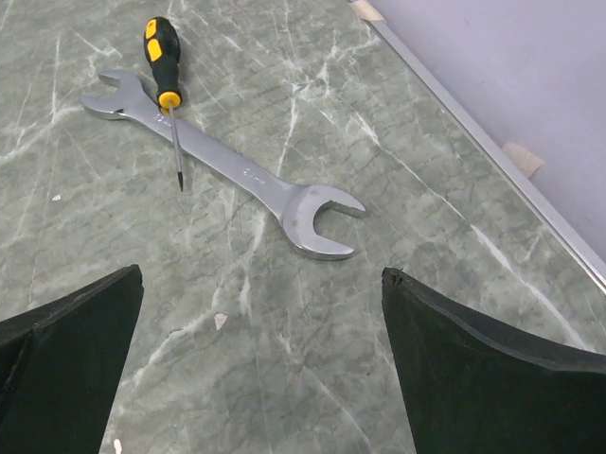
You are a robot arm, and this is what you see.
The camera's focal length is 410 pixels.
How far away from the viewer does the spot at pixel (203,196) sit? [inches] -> The depth is 9.9in.
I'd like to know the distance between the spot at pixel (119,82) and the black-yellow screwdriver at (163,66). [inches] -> roughly 1.5in
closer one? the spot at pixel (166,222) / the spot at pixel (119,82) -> The spot at pixel (166,222).
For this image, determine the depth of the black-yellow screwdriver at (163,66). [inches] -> 11.2in, roughly.
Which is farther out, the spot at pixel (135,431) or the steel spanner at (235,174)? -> The steel spanner at (235,174), it's more distant.
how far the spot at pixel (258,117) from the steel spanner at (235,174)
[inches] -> 2.1in or so.
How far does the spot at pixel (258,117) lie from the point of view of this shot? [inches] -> Roughly 11.3in.
